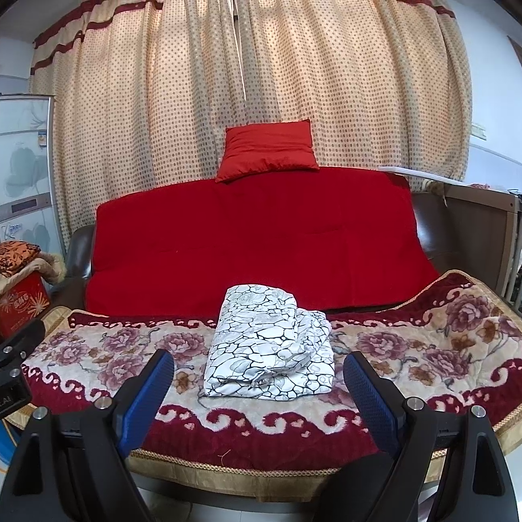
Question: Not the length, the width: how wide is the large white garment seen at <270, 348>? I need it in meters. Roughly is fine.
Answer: 0.25 m

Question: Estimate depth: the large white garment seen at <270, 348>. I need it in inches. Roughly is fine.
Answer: 16 in

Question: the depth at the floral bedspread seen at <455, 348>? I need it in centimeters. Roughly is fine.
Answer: 46 cm

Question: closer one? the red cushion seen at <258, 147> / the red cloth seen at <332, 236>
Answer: The red cloth

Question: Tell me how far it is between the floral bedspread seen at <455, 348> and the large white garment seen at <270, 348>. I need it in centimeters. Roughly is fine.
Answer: 49 cm

